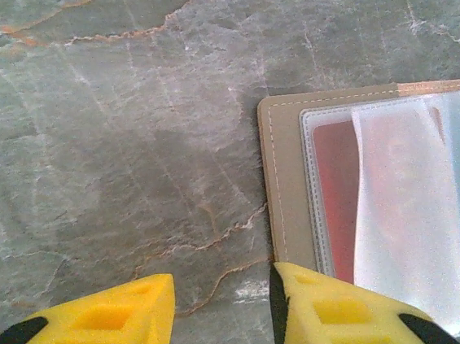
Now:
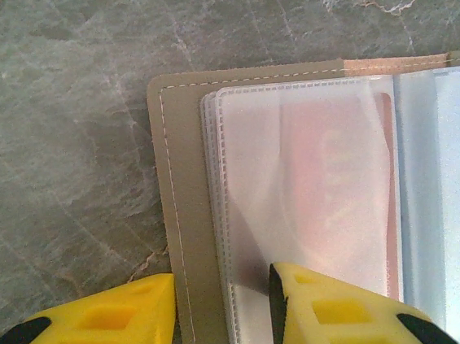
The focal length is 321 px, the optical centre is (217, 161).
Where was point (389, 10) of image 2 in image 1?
[457, 40]
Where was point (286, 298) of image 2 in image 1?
on the gripper
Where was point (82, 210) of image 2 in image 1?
[225, 157]
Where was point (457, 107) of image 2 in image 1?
out of view
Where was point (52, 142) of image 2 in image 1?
[211, 102]
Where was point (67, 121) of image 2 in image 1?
[224, 88]
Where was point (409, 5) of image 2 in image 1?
out of view
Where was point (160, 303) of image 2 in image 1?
on the gripper
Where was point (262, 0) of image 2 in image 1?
[367, 20]
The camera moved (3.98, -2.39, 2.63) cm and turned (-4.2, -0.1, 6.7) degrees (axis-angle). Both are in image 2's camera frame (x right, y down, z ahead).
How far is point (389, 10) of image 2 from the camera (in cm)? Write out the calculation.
Same point in image 1: (457, 40)
Lens distortion: small
Without the rotation = (457, 40) rotated by (4.2, 0.1, -6.7) degrees = (448, -16)
Parallax in x = 448 - 389 = 59 px
Pixels from centre = 448 - 217 = 231 px
Depth = (focal length * move right - pixels from centre * move ahead) / parallax = (321 * 3.98 - 231 * 2.63) / 59 = (1277.58 - 607.53) / 59 = 670.05 / 59 = 11.4 cm
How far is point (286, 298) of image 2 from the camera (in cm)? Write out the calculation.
Same point in image 1: it moves with the camera, so can't triangulate
Depth ~ 7.0 cm
